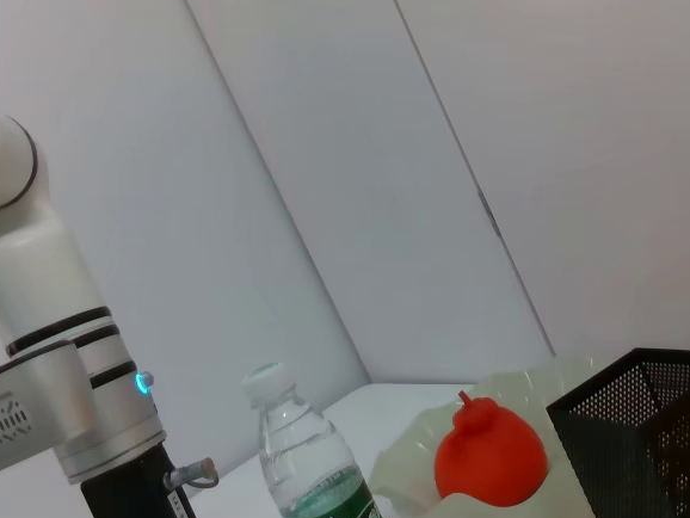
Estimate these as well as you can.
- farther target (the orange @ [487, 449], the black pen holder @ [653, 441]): the orange
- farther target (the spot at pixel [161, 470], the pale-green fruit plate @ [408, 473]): the pale-green fruit plate @ [408, 473]
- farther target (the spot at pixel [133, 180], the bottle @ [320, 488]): the spot at pixel [133, 180]
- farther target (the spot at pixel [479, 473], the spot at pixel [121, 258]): the spot at pixel [121, 258]
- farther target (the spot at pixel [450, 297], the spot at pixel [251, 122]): the spot at pixel [251, 122]
